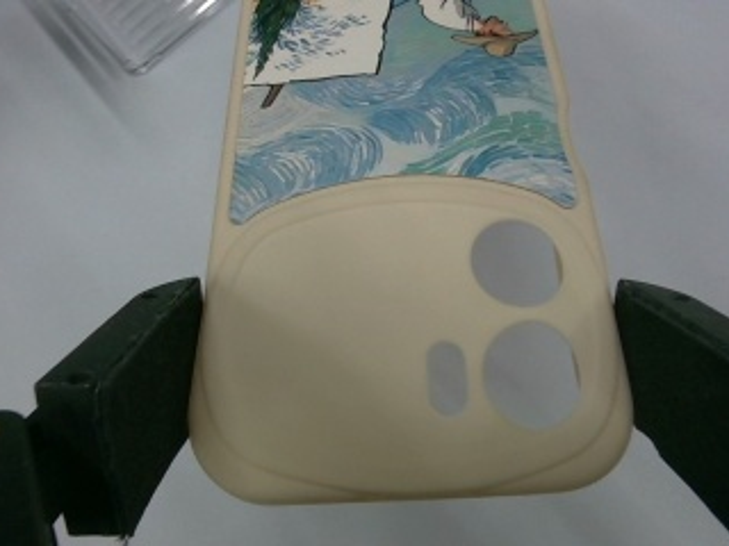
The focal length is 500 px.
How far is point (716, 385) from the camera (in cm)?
6.8
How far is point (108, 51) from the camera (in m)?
0.256
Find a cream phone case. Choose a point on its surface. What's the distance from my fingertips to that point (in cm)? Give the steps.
Where the fingertips would meet: pixel (400, 301), depth ≈ 11.2 cm
Cream phone case: pixel (399, 158), depth ≈ 8.9 cm
Forward = object depth − fingertip depth = 8.9 − 11.2 = -2.3 cm
Right of the fingertips ≈ -0.2 cm
Down from the fingertips ≈ -2.7 cm
Straight-line distance = √(forward² + right² + down²) = √((-2.3)² + (-0.2)² + (-2.7)²) = 3.6 cm
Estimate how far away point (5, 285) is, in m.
0.228
